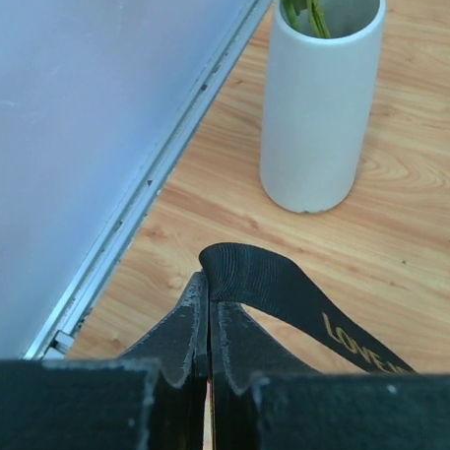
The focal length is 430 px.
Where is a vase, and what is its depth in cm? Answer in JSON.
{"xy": [321, 70], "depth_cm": 27.7}
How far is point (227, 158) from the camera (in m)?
0.489
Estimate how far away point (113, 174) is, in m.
0.492
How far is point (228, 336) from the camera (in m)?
0.090
